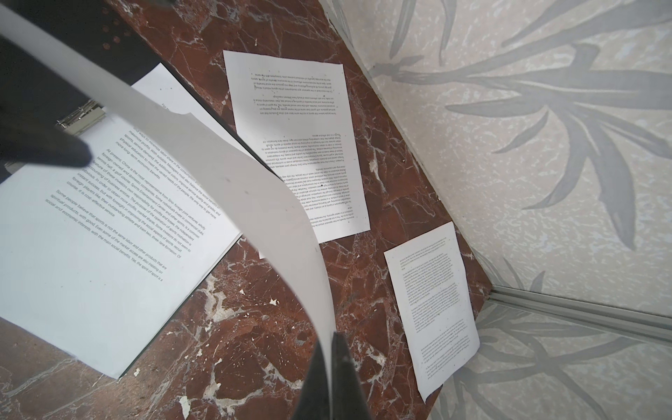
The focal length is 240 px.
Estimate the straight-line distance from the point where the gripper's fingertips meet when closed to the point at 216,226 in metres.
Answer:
0.284

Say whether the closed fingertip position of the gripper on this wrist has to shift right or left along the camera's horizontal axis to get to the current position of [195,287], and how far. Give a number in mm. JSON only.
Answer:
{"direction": "left", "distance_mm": 176}

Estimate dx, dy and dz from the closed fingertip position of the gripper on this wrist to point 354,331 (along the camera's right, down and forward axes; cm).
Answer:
(5.0, 15.1, 32.9)

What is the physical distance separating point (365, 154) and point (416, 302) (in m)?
0.303

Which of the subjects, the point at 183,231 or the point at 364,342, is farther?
the point at 364,342

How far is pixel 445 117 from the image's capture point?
452mm

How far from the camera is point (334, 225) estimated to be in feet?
1.375

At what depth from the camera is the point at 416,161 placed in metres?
0.518

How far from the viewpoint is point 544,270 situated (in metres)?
0.510

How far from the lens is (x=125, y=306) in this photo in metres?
0.284

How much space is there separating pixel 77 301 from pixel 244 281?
7.04 inches

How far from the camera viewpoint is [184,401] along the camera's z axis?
30.7cm

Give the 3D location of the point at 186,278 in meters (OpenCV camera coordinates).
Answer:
(-0.185, 0.082, 0.312)

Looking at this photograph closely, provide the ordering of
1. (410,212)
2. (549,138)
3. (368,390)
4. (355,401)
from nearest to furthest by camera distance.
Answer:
(355,401)
(549,138)
(368,390)
(410,212)

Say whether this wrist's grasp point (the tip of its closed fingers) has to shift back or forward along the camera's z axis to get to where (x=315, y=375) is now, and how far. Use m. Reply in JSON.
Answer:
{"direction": "back", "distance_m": 0.023}

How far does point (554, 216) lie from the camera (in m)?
0.429

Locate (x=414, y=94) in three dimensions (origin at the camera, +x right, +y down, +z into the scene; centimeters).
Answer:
(17.1, -21.6, 46.5)

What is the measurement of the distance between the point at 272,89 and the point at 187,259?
0.899 ft

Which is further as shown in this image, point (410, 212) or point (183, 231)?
point (410, 212)

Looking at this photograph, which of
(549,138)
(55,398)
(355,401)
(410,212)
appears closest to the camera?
(355,401)

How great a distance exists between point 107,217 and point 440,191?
587 millimetres

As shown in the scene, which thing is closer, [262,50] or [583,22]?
[583,22]

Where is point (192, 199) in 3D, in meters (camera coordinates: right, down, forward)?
(-0.183, -0.016, 0.322)

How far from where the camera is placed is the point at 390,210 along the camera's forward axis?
18.79 inches

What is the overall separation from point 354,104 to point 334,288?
0.323 meters

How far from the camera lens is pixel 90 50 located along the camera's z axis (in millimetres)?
289

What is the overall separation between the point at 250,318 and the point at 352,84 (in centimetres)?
42.5
